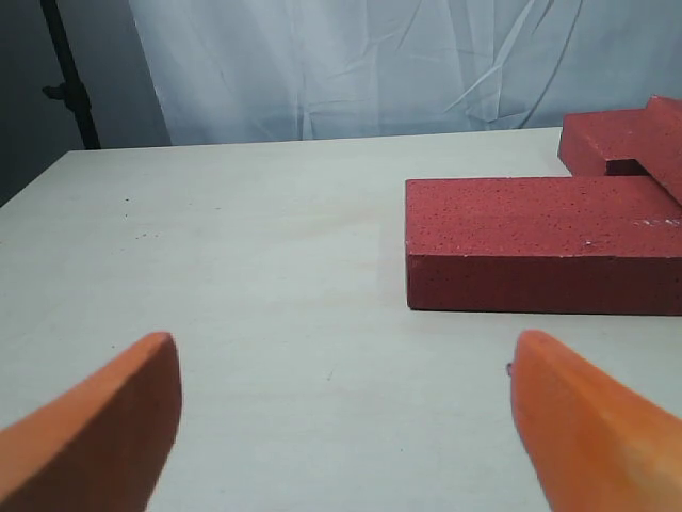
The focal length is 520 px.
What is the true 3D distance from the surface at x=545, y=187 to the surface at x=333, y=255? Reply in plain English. 19.5 centimeters or so.
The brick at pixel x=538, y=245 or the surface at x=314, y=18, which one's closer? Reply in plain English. Should be the brick at pixel x=538, y=245.
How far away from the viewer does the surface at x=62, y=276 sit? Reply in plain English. The surface at x=62, y=276 sits about 49.1 centimeters away.
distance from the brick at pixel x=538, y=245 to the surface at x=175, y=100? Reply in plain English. The distance is about 60.1 centimeters.
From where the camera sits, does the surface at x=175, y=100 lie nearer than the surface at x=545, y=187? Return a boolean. False
